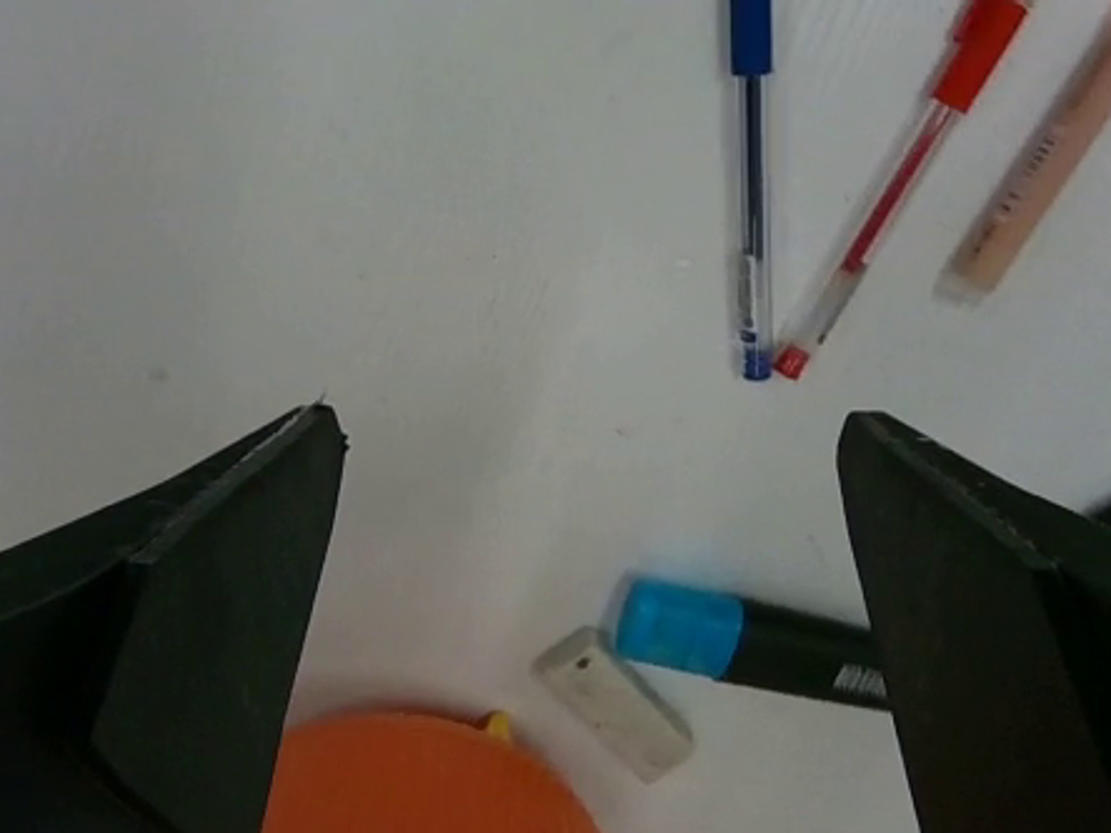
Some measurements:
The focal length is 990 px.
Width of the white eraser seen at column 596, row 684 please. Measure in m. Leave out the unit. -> 0.022
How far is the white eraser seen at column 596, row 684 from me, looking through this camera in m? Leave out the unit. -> 0.297
